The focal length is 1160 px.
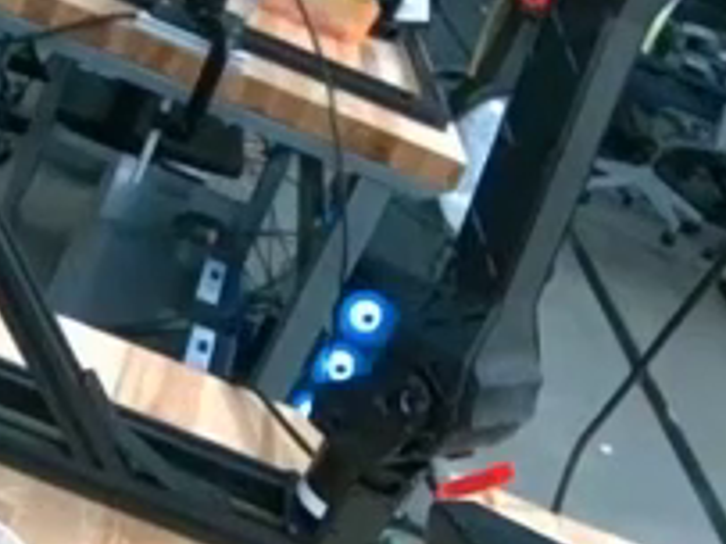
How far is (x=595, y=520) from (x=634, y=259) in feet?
7.143

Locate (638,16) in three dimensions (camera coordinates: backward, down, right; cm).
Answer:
(-55.0, -10.9, 11.4)

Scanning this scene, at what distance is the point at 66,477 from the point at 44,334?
3.30 inches

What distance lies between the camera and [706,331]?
15.004 ft

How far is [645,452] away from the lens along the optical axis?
3.352 meters

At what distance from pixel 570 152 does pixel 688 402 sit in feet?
11.230

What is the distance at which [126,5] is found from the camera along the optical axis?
1.584 m

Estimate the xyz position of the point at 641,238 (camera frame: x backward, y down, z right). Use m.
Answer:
(-5.123, -0.126, 1.093)

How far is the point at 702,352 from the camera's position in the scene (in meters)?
4.337

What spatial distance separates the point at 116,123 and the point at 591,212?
2.685 meters

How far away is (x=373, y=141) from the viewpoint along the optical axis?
162.1 cm

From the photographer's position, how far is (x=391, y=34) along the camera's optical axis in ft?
7.033

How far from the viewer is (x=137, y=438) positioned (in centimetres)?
61.8

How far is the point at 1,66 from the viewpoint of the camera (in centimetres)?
155.1

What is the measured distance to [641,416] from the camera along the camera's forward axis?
139.83 inches

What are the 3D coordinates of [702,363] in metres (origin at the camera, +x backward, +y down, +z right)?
(-4.216, 0.316, 1.101)
